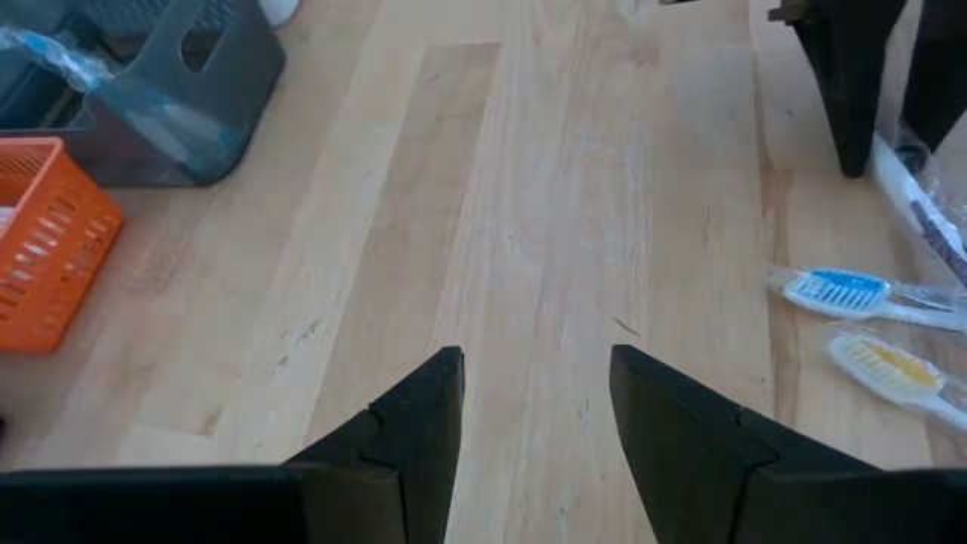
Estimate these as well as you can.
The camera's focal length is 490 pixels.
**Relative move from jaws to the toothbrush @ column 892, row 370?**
140 mm to the right, 38 mm down, 61 mm forward

